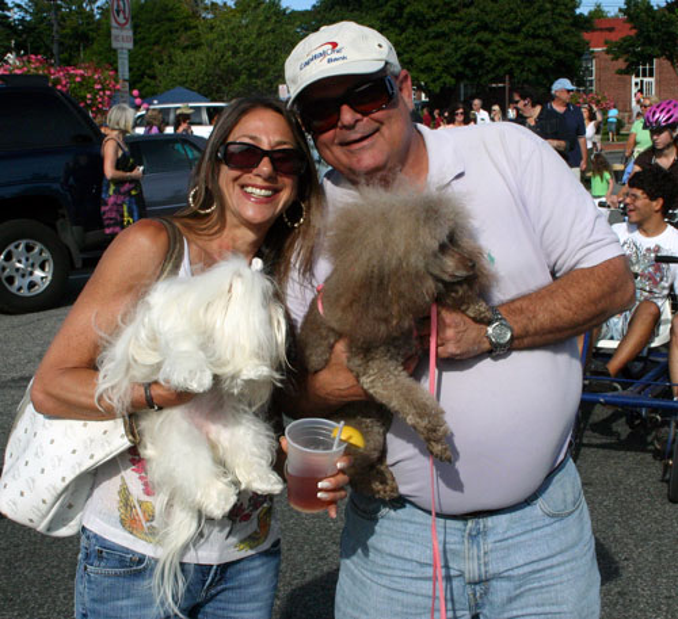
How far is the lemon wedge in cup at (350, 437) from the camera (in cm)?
202.5
